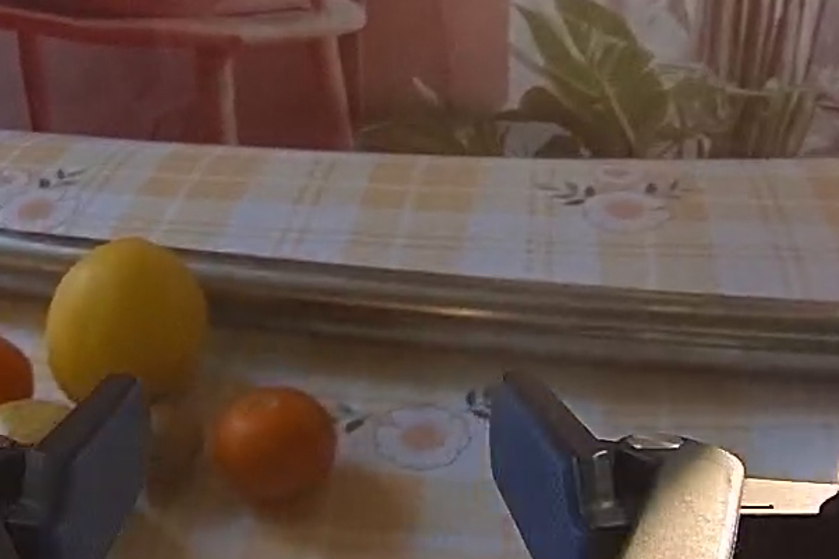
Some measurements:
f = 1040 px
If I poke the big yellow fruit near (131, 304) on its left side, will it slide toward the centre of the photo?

Yes

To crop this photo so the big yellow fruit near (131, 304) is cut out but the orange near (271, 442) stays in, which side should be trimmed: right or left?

Left

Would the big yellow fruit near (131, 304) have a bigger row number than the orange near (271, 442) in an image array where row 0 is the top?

No

